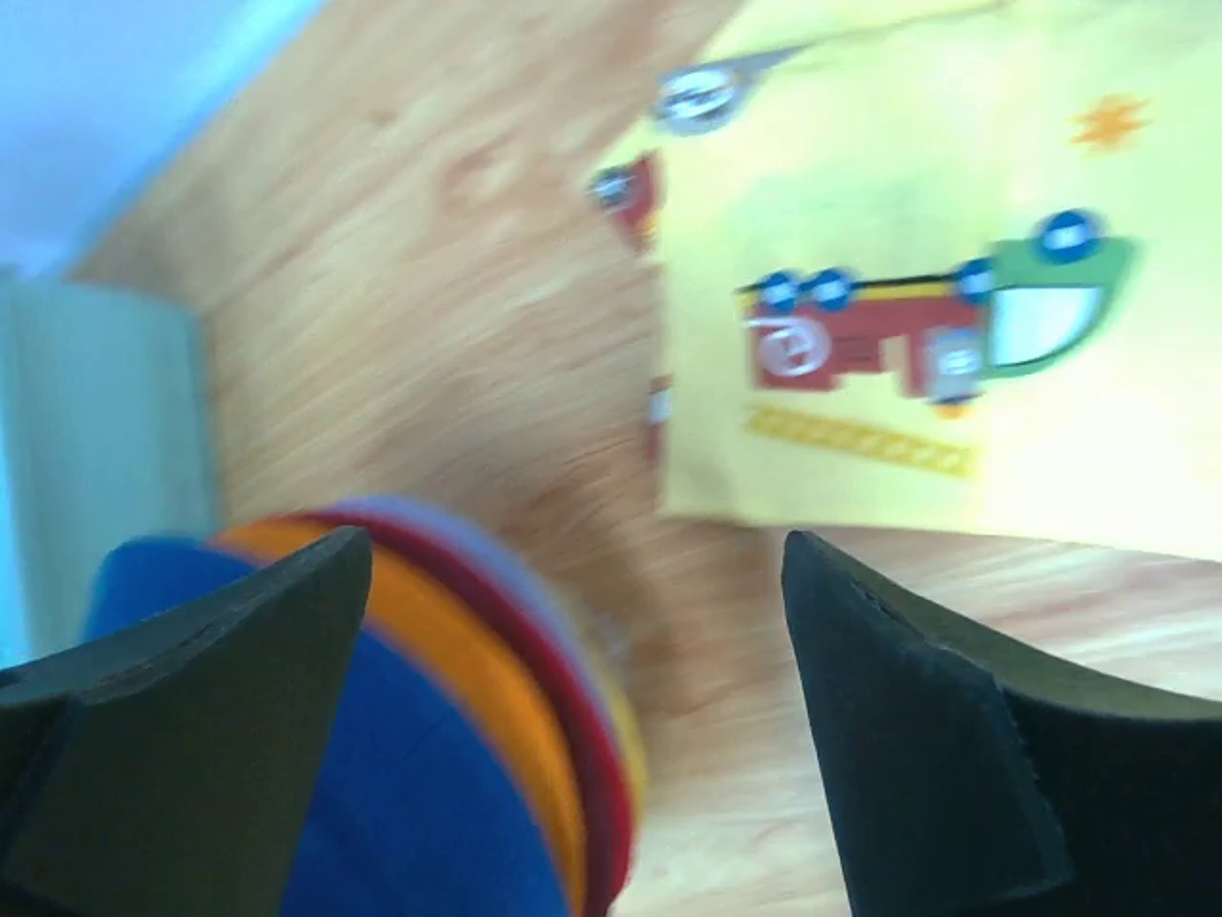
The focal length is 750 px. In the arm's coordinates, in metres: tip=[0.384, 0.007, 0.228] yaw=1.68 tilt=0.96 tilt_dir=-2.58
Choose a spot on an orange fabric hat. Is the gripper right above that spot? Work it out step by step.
Orange fabric hat: pixel (472, 667)
Where the gripper would land: (838, 483)
Gap right in the picture ≈ -0.085 m
Gap up in the picture ≈ -0.056 m
Picture right, in the arm's axes = (cos(yaw), sin(yaw)) = (cos(1.68), sin(1.68)) = (-0.109, 0.994)
Picture up, in the arm's axes = (-sin(yaw), cos(yaw)) = (-0.994, -0.109)
Move = gap right × picture right + gap up × picture up = -0.085 × (-0.109, 0.994) + (-0.056) × (-0.994, -0.109) = (0.065, -0.078) m
New position = tip + move = (0.384, 0.007) + (0.065, -0.078) = (0.449, -0.071) m
Length of the move = √(0.065² + (-0.078)²) = 0.102 m
Lined up (within 0.02 m)? 0.102 ≥ 0.02, so no
